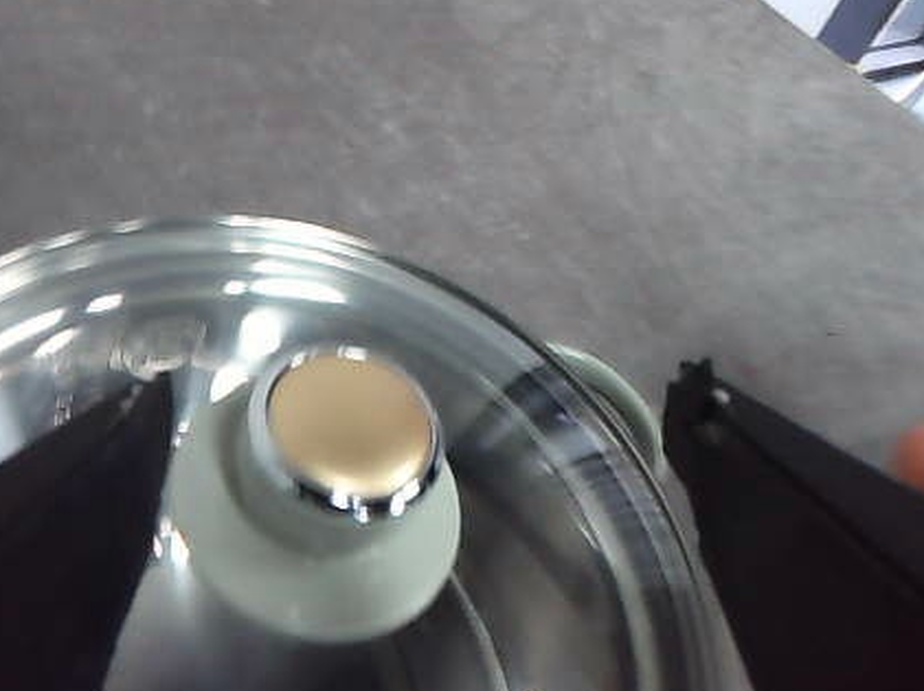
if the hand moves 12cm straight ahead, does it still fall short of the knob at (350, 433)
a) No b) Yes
a) No

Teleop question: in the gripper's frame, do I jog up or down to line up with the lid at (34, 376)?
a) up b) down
b) down

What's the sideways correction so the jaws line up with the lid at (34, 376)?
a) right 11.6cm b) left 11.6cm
b) left 11.6cm

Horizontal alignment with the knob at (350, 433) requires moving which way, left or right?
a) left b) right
a) left

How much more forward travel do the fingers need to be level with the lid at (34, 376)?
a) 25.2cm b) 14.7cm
b) 14.7cm

